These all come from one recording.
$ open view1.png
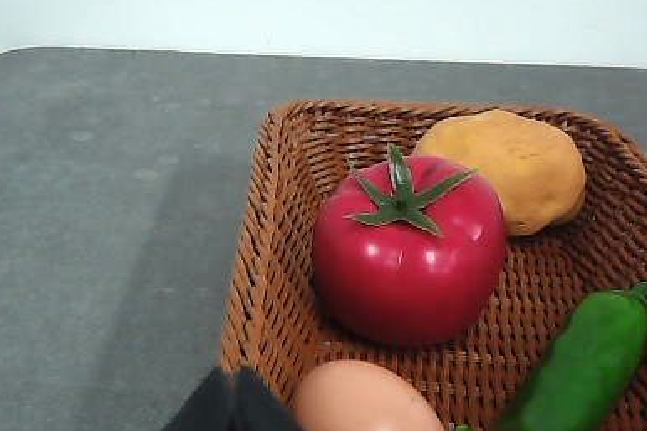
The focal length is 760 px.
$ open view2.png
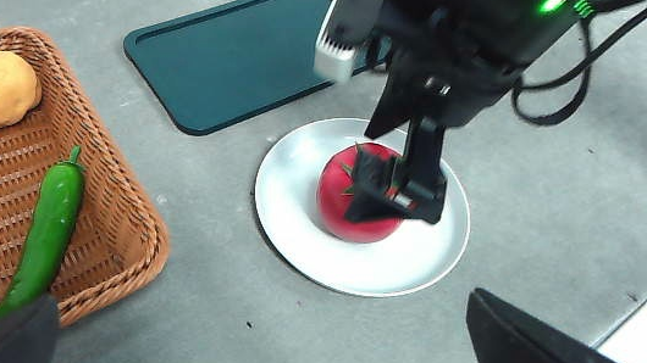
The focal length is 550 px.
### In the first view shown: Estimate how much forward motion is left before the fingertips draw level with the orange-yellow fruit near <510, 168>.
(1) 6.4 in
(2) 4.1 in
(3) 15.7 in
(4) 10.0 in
4

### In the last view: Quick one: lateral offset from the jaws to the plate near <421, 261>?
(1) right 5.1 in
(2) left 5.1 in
1

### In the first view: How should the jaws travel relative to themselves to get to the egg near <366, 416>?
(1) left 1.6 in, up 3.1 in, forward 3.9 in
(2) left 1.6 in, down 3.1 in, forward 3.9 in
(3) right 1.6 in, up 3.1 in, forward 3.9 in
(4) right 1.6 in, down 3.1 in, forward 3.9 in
4

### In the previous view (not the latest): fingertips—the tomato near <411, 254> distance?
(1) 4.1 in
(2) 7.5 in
2

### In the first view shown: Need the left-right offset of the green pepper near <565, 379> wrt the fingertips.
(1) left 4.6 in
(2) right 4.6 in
2

